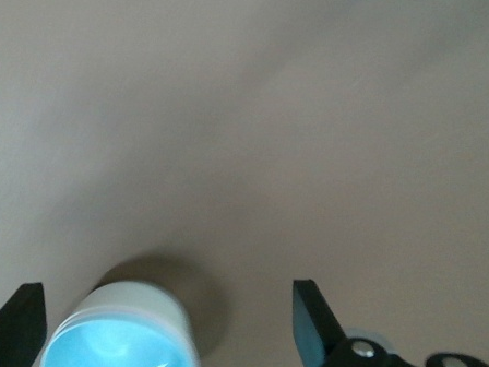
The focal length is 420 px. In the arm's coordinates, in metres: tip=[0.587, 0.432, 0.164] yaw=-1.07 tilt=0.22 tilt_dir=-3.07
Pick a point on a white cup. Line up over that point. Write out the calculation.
White cup: at (124, 342)
Spot straight below the gripper: (200, 145)
Error right in the picture ≈ -0.058 m
Error up in the picture ≈ -0.154 m
Picture right, in the arm's axes = (cos(yaw), sin(yaw)) = (cos(-1.07), sin(-1.07)) = (0.480, -0.877)
Picture up, in the arm's axes = (-sin(yaw), cos(yaw)) = (0.877, 0.480)
Move = error right · picture right + error up · picture up = -0.058 · (0.480, -0.877) + (-0.154) · (0.877, 0.480) = (-0.163, -0.023) m
Target = tip + move = (0.587, 0.432) + (-0.163, -0.023) = (0.424, 0.409) m
Distance to move = √((-0.163)² + (-0.023)²) = 0.165 m
Lined up before the move (within 0.02 m)? 0.165 ≥ 0.02, so no
